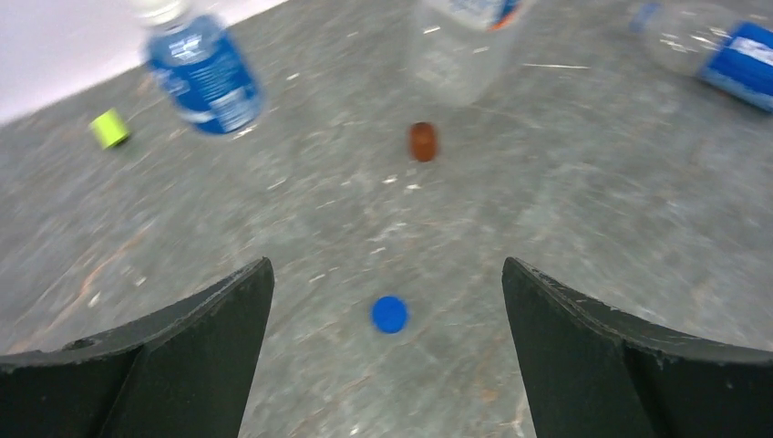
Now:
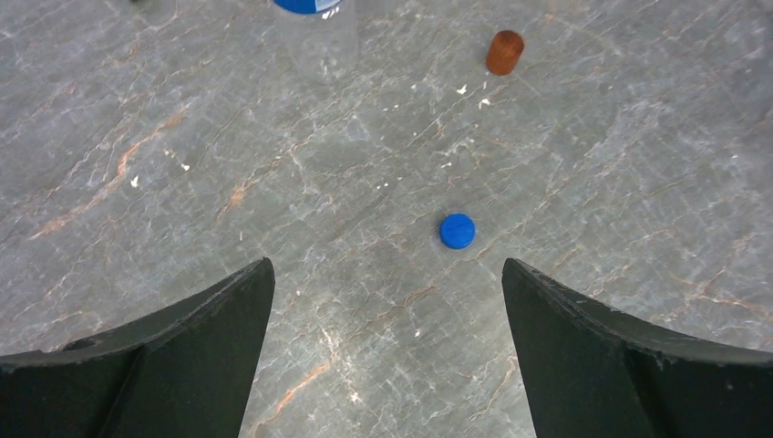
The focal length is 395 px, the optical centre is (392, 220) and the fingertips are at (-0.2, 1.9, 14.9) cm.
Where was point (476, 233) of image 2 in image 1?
[410, 315]
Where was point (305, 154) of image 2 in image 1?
[247, 256]
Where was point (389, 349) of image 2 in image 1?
out of view
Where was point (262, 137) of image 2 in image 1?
[210, 245]
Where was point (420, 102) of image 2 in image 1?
[352, 196]
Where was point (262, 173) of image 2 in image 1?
[208, 278]
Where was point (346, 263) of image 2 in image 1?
[282, 359]
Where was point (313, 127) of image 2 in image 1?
[255, 230]
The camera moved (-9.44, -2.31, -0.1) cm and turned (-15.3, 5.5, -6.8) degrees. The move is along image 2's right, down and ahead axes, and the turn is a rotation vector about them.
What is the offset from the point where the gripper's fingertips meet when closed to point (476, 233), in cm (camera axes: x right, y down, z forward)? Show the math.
In image 1: (410, 315)
Lens distortion: small
Without the rotation = (410, 315) rotated by (15.3, -5.5, 6.8) degrees = (367, 207)
Disparity in x = 367 − 476 = -109 px
Pixels from centre = 367 − 392 = -25 px
Depth = (focal length × move right − pixels from centre × move ahead) ÷ disparity = (395 × (-9.44) − (-25) × (-0.1)) ÷ (-109) = (-3728.8 − 2.5) ÷ (-109) = -3731.3 ÷ (-109) = 34.2 cm
Right of the camera = (x − centre x) × depth ÷ focal length = (476 − 392) × 34.2 ÷ 395 = 7.3 cm
Down from the camera = (y − centre y) × depth ÷ focal length = (233 − 220) × 34.2 ÷ 395 = 1.1 cm
Offset = (right, down, depth) − fingertips = (7.3, 1.1, 34.2) − (-0.2, 1.9, 14.9) = (7.5, -0.8, 19.3) cm
If I closed now, would that point be between the fingertips? no
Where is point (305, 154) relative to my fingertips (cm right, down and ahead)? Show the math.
In image 1: (247, 256)
Lens distortion: small
Without the rotation = (247, 256) rotated by (15.3, -5.5, 6.8) degrees = (202, 128)
Disparity in x = 202 − 305 = -103 px
Pixels from centre = 202 − 392 = -190 px
Depth = (focal length × move right − pixels from centre × move ahead) ÷ disparity = (395 × (-9.44) − (-190) × (-0.1)) ÷ (-103) = (-3728.8 − 19) ÷ (-103) = -3747.8 ÷ (-103) = 36.4 cm
Right of the camera = (x − centre x) × depth ÷ focal length = (305 − 392) × 36.4 ÷ 395 = -8.0 cm
Down from the camera = (y − centre y) × depth ÷ focal length = (154 − 220) × 36.4 ÷ 395 = -6.1 cm
Offset = (right, down, depth) − fingertips = (-8.0, -6.1, 36.4) − (-0.2, 1.9, 14.9) = (-7.8, -8.0, 21.5) cm
If I closed now, would that point be between the fingertips? no
